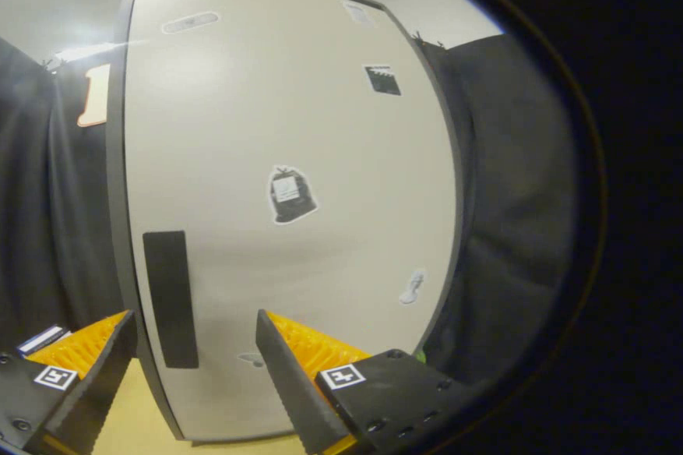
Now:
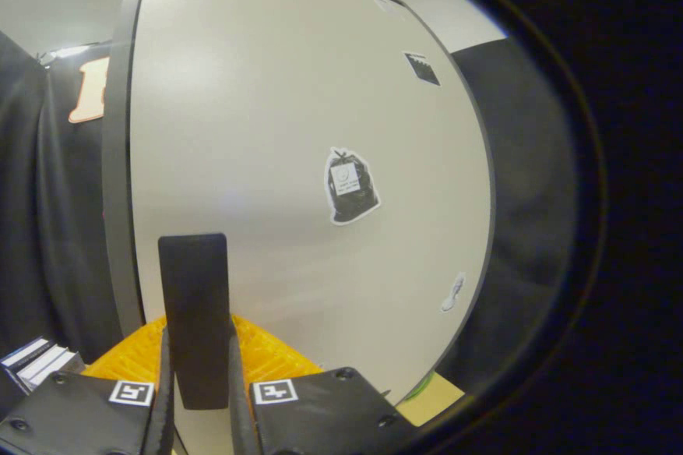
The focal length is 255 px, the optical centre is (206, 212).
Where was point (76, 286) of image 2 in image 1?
[88, 278]
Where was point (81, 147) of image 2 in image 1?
[89, 150]
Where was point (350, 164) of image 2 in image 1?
[291, 177]
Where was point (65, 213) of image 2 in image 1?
[77, 211]
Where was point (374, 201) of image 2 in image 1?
[312, 206]
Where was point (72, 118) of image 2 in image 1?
[80, 122]
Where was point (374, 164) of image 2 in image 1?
[314, 176]
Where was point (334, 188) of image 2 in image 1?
[275, 197]
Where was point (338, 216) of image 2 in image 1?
[279, 218]
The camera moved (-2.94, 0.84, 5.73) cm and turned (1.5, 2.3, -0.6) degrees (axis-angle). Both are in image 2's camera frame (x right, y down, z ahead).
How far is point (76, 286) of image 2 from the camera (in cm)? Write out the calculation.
Same point in image 1: (88, 278)
Lens distortion: too large to triangulate
Estimated depth ~ 71.6 cm
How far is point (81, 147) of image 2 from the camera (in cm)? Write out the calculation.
Same point in image 1: (89, 150)
Lens distortion: too large to triangulate
Estimated depth ~ 70.8 cm
